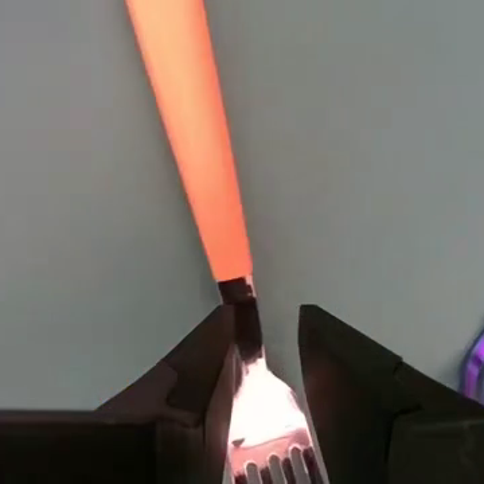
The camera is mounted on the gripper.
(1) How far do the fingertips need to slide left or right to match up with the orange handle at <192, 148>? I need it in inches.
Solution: Best guess: 0.7in left.
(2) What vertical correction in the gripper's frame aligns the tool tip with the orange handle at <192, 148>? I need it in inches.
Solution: It's 1.6in up in the gripper's frame.
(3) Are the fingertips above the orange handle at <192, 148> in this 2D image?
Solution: No.
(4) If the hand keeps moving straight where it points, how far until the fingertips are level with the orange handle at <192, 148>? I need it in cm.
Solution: 1.0cm from the fingertips.
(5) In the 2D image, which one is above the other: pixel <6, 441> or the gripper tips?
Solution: In the 2D image, the gripper tips are above pixel <6, 441>.
